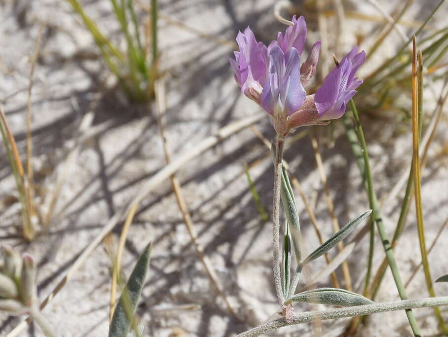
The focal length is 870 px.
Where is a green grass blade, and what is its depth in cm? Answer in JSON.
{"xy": [394, 269], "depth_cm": 15.9}
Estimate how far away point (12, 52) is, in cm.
20.8
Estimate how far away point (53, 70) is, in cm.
20.9
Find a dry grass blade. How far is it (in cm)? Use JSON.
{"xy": [109, 230], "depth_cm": 18.4}
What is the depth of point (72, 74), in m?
0.209
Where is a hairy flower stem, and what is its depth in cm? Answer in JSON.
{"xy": [277, 220], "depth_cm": 14.4}
